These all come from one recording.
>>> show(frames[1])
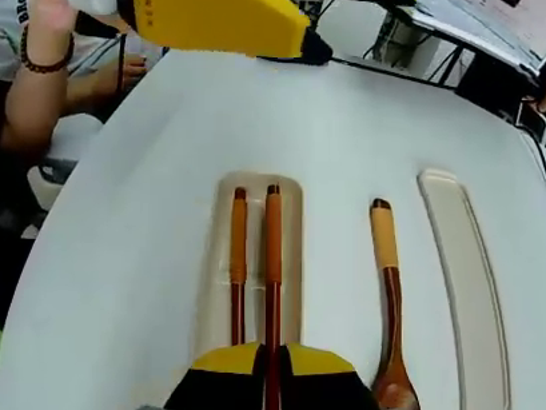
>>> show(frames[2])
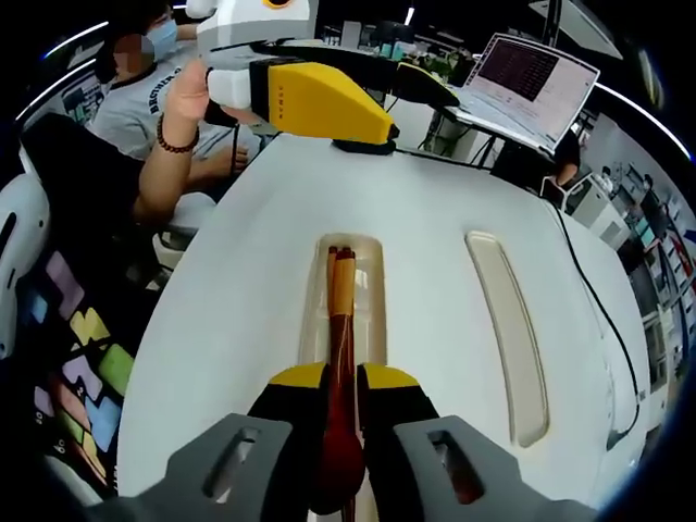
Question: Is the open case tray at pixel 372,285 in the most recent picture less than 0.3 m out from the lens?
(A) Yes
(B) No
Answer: (A) Yes

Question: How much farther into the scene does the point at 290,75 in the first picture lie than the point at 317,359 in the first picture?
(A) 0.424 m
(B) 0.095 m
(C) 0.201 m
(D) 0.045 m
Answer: (C) 0.201 m

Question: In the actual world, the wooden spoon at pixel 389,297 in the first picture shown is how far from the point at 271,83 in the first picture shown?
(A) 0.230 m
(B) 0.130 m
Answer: (A) 0.230 m

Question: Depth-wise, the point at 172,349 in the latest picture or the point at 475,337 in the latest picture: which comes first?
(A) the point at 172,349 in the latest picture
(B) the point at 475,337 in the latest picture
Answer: (A) the point at 172,349 in the latest picture

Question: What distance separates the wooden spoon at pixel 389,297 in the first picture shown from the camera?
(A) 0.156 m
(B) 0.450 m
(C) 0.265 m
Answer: (A) 0.156 m

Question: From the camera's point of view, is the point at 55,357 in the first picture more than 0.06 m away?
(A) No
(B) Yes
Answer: (B) Yes

